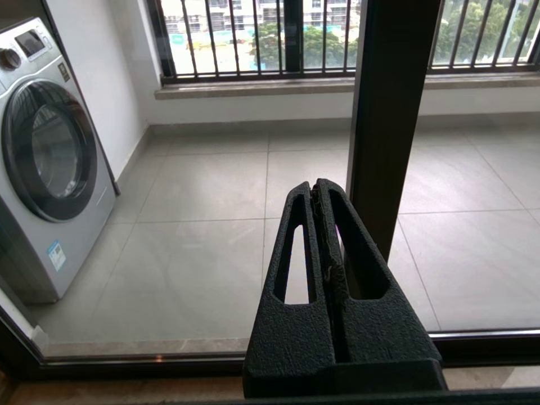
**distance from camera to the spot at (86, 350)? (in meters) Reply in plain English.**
In this image, the depth of the spot at (86, 350) is roughly 1.24 m.

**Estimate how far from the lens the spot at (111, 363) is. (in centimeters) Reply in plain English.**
The range from the camera to the spot at (111, 363) is 113 cm.

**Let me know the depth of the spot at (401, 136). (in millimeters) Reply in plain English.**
The spot at (401, 136) lies at roughly 563 mm from the camera.

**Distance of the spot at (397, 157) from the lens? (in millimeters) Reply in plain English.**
The estimated depth of the spot at (397, 157) from the camera is 589 mm.

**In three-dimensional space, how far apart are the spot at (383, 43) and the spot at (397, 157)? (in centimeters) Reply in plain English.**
Straight-line distance, the spot at (383, 43) to the spot at (397, 157): 19 cm.

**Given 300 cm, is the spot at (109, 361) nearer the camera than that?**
Yes.

